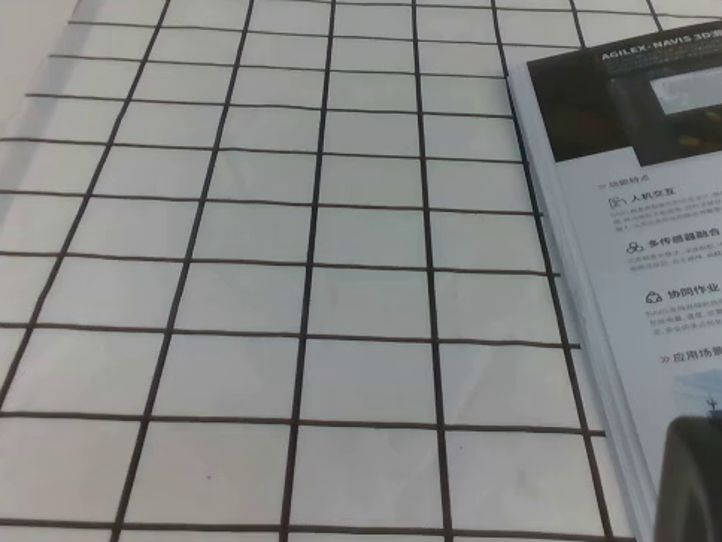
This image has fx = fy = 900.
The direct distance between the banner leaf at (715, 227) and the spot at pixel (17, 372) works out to 11 inches.
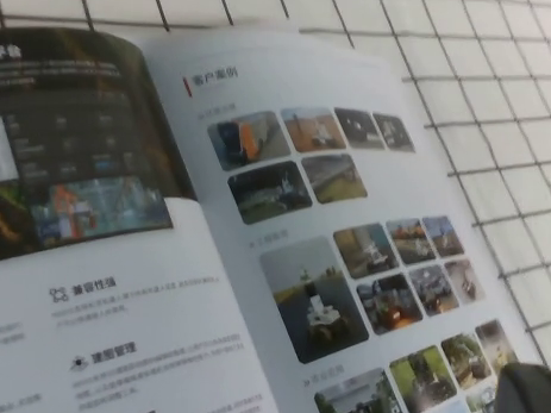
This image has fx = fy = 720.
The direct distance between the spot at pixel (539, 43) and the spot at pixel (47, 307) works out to 20 inches.
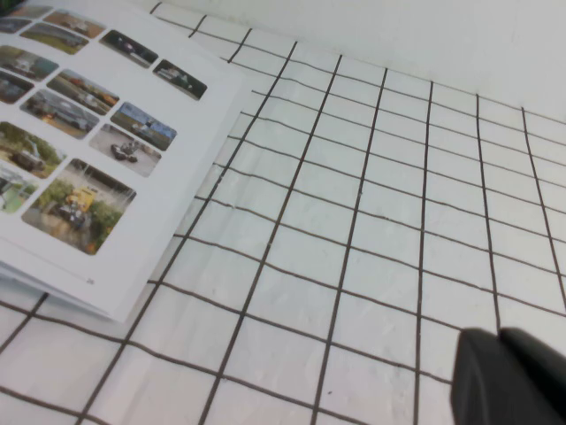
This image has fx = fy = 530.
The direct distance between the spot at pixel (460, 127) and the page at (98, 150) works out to 13 inches.
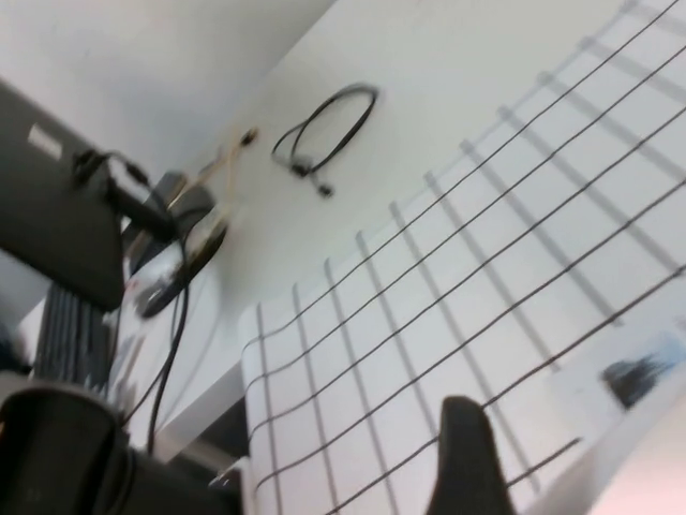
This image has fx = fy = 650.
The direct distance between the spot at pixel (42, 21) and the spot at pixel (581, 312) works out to 33 inches.
